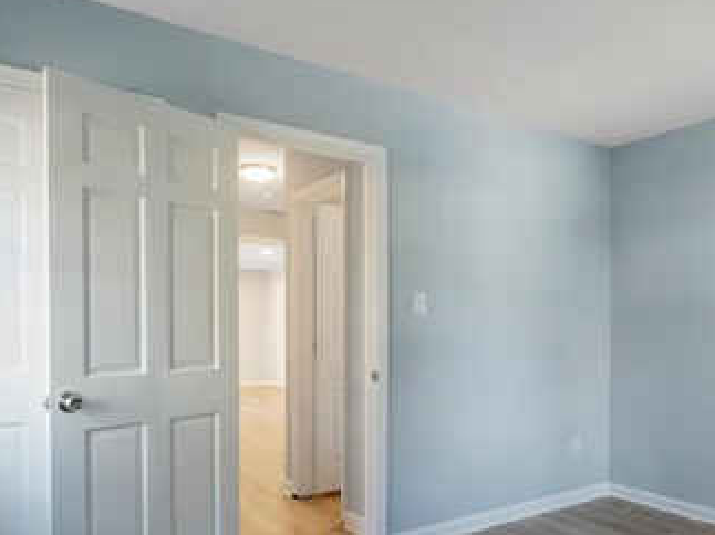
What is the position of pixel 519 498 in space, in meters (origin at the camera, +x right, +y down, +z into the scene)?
(1.02, 1.46, 3.32)

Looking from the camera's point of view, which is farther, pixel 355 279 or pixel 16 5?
pixel 355 279

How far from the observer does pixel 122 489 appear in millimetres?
2054

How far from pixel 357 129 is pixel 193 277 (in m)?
1.18

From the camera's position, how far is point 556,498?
11.4ft

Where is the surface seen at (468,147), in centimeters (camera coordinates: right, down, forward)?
(66, -68, 337)

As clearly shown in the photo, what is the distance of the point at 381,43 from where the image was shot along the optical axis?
266 centimetres

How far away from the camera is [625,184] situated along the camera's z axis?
3927mm

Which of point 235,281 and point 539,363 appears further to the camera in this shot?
point 539,363

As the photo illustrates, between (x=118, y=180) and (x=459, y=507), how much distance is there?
2.43m

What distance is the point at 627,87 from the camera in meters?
3.04

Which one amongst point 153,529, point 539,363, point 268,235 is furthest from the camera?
point 268,235

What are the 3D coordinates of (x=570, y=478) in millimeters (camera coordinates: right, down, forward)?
(1443, 1438, 3572)

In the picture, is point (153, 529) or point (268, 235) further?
point (268, 235)

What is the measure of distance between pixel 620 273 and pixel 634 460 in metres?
1.31

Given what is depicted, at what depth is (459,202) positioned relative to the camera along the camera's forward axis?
10.8 feet

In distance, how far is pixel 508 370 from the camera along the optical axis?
3386 millimetres

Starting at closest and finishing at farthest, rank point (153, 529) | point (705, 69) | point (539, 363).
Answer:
point (153, 529), point (705, 69), point (539, 363)

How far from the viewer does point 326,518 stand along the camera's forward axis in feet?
10.9

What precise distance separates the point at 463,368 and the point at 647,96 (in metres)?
1.80

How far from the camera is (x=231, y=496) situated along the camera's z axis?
2362mm

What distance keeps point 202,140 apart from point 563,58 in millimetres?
1702

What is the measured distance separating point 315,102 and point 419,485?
81.3 inches
